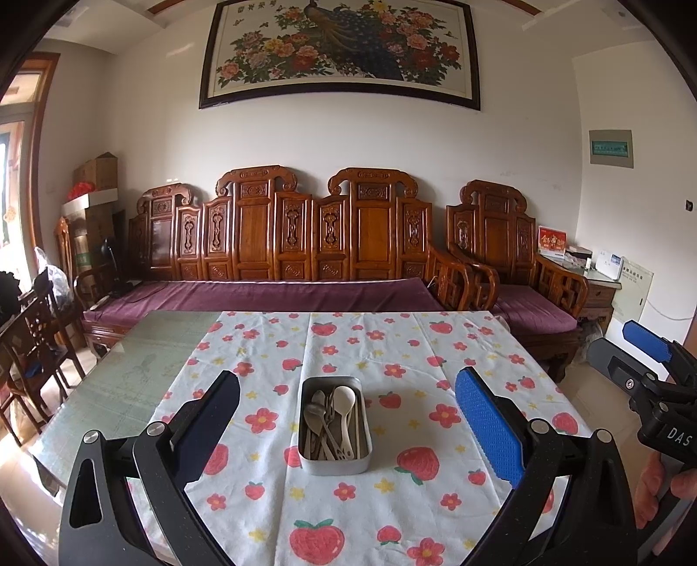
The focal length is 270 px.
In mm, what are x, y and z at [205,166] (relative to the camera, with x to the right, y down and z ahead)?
(-914, -832, 1393)

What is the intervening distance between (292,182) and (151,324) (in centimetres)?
107.0

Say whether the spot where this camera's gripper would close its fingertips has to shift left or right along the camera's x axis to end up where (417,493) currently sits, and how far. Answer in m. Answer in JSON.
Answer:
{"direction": "right", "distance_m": 0.114}

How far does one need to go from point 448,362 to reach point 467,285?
0.445 meters

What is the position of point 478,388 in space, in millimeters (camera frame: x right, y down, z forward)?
(51, 36, 91)

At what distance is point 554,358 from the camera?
1177 mm

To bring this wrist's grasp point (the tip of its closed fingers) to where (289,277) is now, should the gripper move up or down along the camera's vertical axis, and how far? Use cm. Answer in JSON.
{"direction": "up", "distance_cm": 14.2}

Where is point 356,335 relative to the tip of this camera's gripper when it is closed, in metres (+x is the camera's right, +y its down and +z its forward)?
(0.025, 0.084, 0.668)

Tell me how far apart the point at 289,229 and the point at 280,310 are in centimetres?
55.0

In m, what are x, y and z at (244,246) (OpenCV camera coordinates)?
(-0.617, -0.296, 1.495)

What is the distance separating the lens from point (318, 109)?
129.7cm

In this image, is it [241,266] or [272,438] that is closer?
[272,438]

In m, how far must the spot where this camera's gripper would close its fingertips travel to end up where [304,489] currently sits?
0.364

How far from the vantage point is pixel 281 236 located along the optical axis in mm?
1489

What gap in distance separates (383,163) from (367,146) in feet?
0.454

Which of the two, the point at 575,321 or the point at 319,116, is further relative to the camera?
the point at 319,116

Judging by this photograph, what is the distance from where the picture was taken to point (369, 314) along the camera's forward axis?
91.8 centimetres

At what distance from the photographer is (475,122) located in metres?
1.305

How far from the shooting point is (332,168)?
4.733ft

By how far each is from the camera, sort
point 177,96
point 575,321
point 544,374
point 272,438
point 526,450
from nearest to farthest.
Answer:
point 526,450 < point 272,438 < point 544,374 < point 575,321 < point 177,96

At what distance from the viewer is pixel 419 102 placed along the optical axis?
1.275 metres

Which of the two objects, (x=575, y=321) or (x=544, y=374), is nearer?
(x=544, y=374)

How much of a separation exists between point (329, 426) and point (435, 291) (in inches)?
41.69

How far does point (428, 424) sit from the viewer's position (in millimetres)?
485

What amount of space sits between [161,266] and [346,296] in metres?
1.286

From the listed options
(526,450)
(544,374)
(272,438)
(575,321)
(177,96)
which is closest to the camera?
(526,450)

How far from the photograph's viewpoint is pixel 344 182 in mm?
1448
